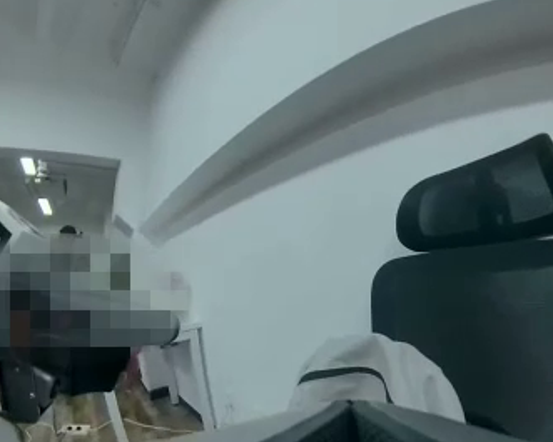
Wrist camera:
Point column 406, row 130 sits 56.3 centimeters from the camera.
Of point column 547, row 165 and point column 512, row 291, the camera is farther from point column 512, row 291.
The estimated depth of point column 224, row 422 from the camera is 120.2 centimeters.
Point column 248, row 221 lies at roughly 107.9 centimeters from the camera.
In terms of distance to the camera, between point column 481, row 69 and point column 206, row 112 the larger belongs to point column 206, row 112.
